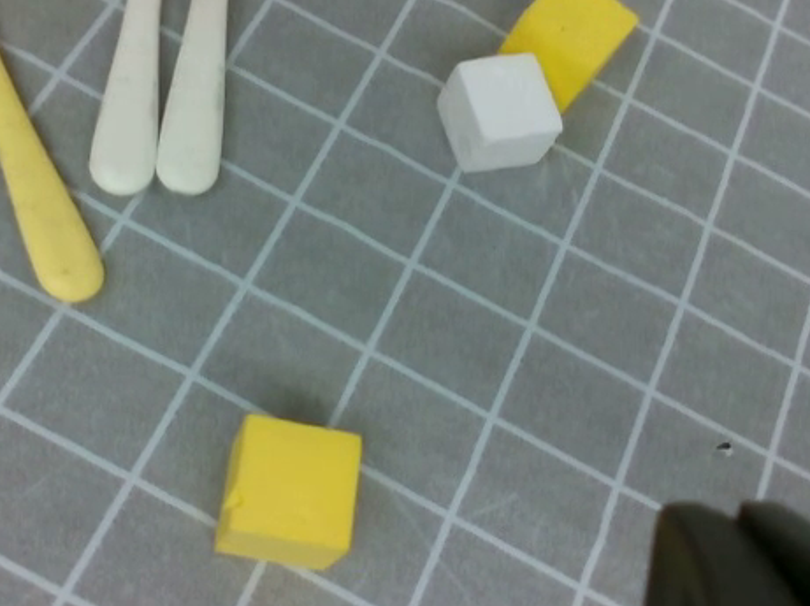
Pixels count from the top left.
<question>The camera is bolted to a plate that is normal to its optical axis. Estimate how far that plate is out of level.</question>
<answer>Approx. 30 deg</answer>
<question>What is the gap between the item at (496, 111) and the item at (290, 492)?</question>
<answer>Approx. 0.131 meters</answer>
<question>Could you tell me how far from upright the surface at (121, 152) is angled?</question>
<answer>Approx. 83 deg</answer>
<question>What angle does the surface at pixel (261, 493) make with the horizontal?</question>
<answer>Approx. 2 deg</answer>
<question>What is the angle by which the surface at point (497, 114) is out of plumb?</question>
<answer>Approx. 84 deg</answer>
